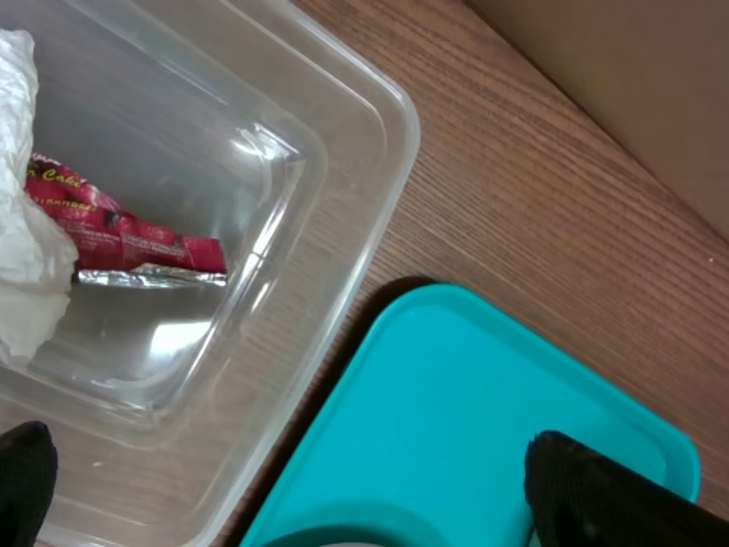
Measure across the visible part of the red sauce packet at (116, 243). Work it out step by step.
True span ≈ 3.4 cm
Edge pixels: (97, 283), (131, 214)
Span in pixels = √((131 - 97)² + (283 - 214)²) = 77 px
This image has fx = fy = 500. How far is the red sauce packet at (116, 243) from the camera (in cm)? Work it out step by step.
Depth = focal length · true span / span in pixels = 500 · 3.4 / 77 = 22.1 cm
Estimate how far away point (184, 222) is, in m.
0.256
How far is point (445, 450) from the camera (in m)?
0.317
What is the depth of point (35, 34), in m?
0.228
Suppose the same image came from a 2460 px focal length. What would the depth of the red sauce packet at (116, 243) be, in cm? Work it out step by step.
Depth = focal length · true span / span in pixels = 2460 · 3.4 / 77 = 108.6 cm
